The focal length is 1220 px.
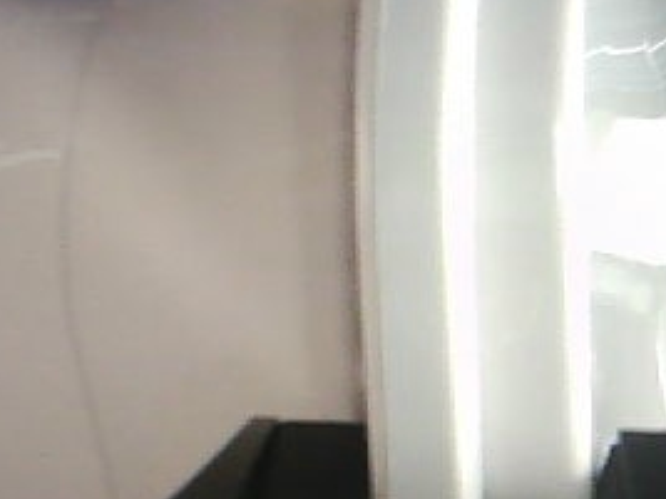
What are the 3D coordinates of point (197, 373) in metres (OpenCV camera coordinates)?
(-0.013, 0.012, 0.120)

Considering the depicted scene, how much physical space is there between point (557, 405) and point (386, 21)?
0.036 metres

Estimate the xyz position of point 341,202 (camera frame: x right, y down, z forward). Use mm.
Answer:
(1, -4, 112)

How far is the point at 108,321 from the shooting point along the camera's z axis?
0.418ft

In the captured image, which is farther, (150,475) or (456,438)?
(150,475)

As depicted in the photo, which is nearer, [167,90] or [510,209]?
[510,209]

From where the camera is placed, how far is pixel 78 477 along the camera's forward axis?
0.130 meters

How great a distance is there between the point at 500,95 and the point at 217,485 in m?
0.040

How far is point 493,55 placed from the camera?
4.17 inches

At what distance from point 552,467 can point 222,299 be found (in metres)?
0.036

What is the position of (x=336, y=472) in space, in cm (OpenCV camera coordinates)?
(0.0, 1.8, 10.1)

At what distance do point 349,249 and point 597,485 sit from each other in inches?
1.19

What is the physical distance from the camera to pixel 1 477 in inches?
5.17

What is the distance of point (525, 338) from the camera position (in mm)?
103

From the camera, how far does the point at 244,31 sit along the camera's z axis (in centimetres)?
12.3

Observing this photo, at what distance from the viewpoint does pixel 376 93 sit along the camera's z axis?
0.105 m

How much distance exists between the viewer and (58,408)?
13.0 cm

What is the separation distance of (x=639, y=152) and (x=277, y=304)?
40mm

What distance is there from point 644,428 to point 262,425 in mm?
39

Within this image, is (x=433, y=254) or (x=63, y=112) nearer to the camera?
(x=433, y=254)

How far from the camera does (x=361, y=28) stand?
110 mm
